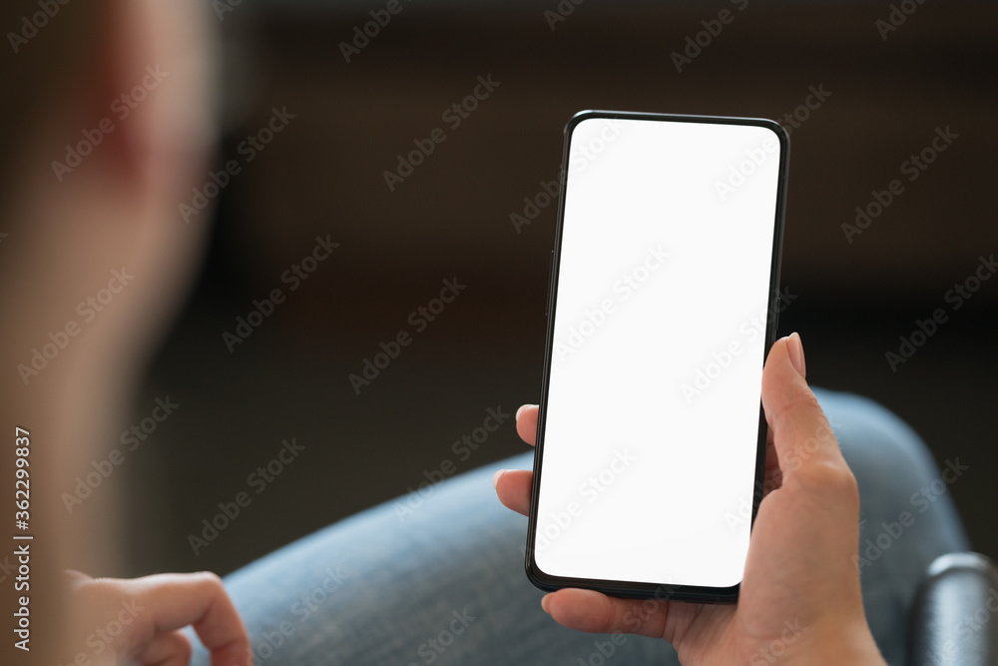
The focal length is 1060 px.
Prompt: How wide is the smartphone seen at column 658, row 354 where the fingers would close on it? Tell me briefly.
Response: The smartphone seen at column 658, row 354: about 0.068 metres.

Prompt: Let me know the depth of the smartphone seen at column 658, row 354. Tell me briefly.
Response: Roughly 0.342 metres from the viewpoint.

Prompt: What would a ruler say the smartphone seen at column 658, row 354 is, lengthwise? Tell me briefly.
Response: Best guess, 0.153 metres.

